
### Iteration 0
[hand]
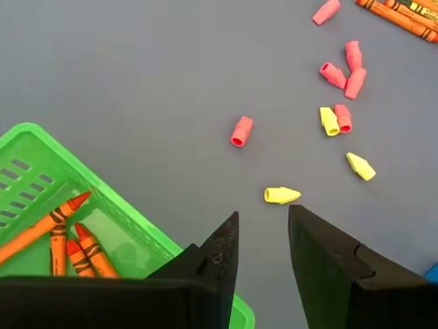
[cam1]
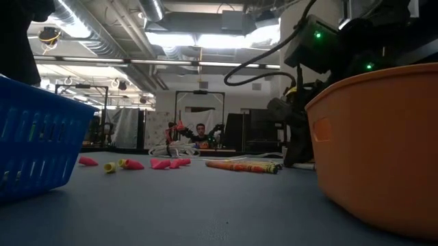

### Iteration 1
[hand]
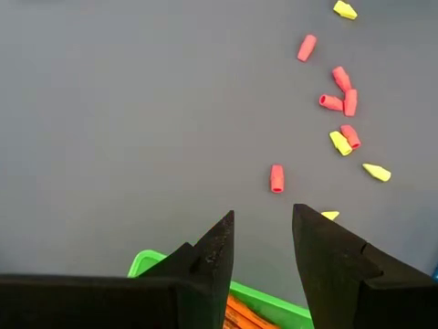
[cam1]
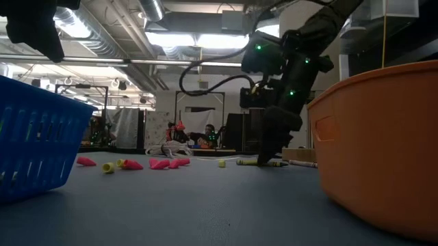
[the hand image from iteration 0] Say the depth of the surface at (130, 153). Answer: Looks like 8.2 inches.
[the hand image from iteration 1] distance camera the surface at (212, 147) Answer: About 10.9 inches.
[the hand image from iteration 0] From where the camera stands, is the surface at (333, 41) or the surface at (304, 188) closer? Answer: The surface at (304, 188) is nearer the lens.
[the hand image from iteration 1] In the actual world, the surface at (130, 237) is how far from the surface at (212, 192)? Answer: approx 3.2 inches
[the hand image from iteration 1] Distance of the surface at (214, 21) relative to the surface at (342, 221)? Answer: Best guess: 9.3 inches.
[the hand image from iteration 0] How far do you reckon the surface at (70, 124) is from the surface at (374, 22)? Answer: 10.8 inches
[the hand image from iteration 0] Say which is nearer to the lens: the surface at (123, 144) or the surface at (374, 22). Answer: the surface at (123, 144)
